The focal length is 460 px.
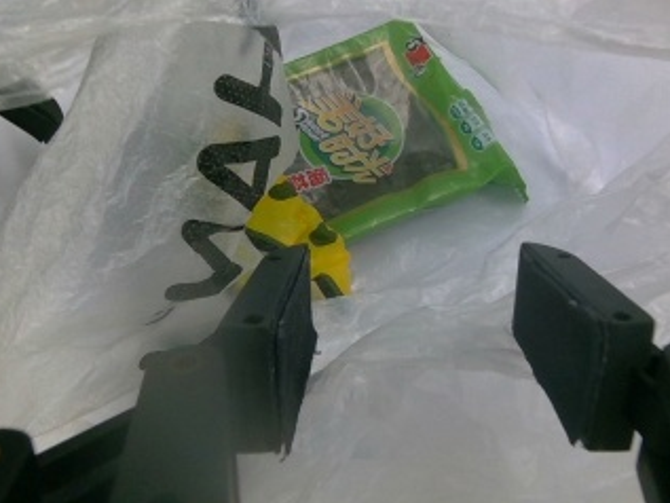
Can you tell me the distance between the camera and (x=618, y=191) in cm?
21.3

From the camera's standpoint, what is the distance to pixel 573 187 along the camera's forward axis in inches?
8.54

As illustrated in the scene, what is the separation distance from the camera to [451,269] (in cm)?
20.4

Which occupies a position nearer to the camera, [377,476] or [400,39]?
[377,476]

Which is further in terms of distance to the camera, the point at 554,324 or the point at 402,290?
the point at 402,290

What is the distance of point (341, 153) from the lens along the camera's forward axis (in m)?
0.212

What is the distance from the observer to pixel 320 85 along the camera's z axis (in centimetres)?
22.6

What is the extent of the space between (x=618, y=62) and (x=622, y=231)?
0.357 feet

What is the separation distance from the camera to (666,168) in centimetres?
21.3

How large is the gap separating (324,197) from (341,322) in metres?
0.054

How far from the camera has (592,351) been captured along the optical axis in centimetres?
6.8

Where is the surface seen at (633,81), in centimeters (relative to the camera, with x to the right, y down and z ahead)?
(16.6, -9.5, 24.1)

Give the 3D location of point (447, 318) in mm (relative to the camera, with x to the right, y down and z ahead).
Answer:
(49, 29, 198)

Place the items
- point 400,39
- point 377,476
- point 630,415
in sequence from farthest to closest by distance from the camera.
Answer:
point 400,39, point 377,476, point 630,415

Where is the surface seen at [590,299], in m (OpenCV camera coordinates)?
(0.043, 0.008, 0.073)

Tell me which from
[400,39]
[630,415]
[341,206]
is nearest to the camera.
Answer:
[630,415]

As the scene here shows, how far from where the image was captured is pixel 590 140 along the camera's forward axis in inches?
8.93

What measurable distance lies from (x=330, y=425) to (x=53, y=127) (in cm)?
16.2

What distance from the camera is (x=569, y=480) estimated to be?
0.548ft

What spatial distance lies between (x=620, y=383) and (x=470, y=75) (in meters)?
0.220

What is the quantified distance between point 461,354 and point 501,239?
0.057 meters

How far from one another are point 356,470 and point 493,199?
0.441 feet
